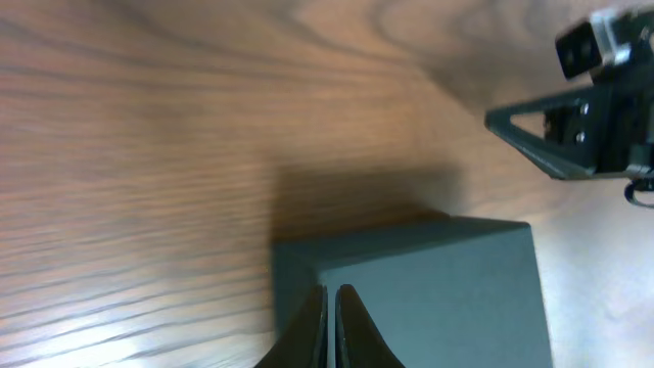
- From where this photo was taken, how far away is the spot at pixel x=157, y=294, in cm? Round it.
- approx. 22 cm
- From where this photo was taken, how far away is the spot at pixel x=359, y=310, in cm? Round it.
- approx. 8 cm
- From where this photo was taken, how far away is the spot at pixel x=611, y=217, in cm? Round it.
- approx. 53 cm
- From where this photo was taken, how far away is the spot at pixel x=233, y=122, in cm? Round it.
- approx. 24 cm
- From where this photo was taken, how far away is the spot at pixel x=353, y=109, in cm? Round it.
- approx. 29 cm
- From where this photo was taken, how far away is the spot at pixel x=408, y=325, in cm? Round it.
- approx. 21 cm
